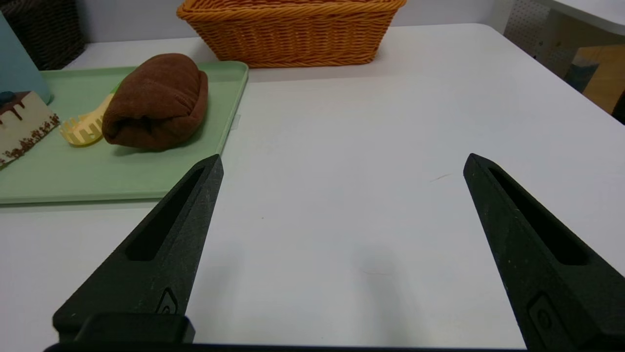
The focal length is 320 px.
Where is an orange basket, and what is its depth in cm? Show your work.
Position in the image: (267, 33)
Edge pixels: (198, 33), (385, 33)
Apparent size = 385 − 198 = 187 px
Physical size ≈ 24.3 cm
Distance = focal length × physical size / apparent size = 320 × 24.3 / 187 = 41.6 cm
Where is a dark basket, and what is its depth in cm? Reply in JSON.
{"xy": [42, 20], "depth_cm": 45.3}
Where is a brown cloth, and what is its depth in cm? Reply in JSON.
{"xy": [155, 113], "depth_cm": 28.4}
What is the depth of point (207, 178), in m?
0.103
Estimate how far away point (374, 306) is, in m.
0.190
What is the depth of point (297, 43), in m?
0.424
